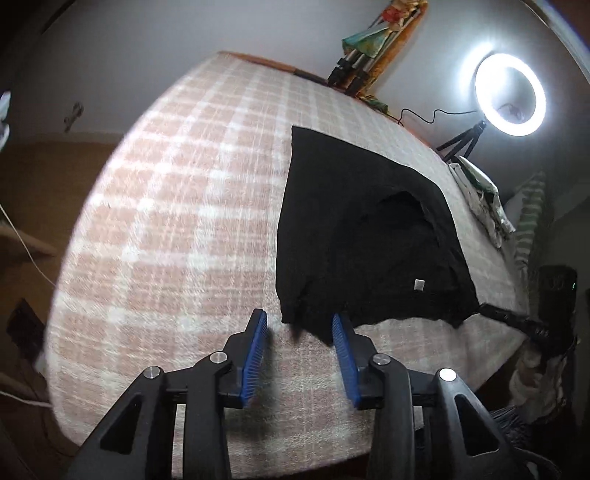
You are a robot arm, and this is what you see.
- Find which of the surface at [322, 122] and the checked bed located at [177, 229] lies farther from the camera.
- That would be the surface at [322, 122].
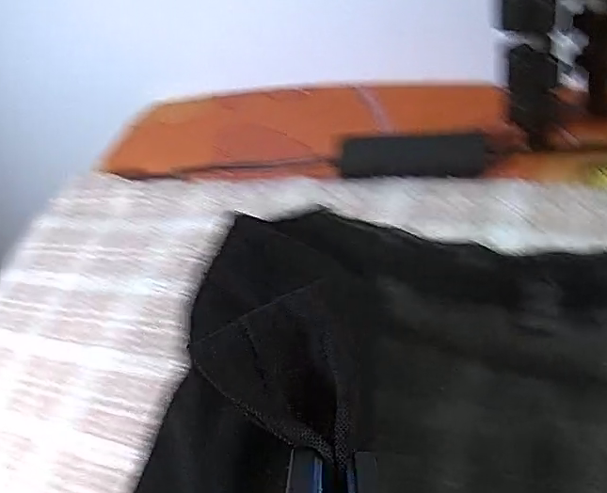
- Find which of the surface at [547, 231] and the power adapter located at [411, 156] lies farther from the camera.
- That would be the power adapter located at [411, 156].
